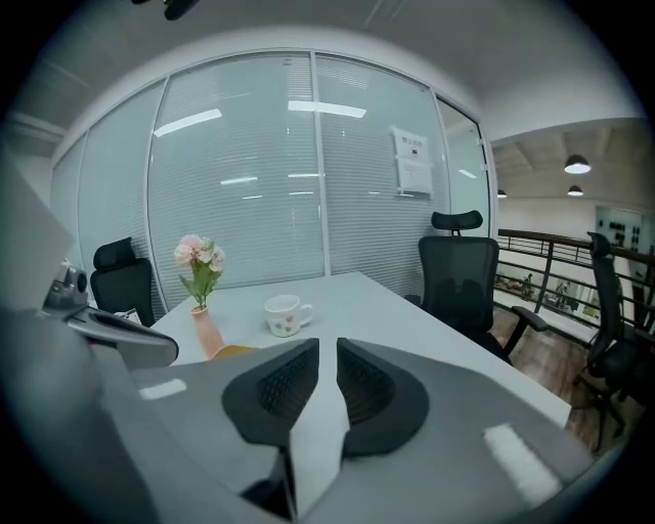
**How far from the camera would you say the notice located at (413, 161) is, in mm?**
about 889 millimeters

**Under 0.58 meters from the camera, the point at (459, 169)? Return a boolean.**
false

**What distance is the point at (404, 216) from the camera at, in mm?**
about 973 millimeters

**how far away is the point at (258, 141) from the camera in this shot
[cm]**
about 68.5 centimeters

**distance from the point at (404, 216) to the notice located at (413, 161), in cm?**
about 41.4 centimeters

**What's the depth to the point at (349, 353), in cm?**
about 8.9 centimeters

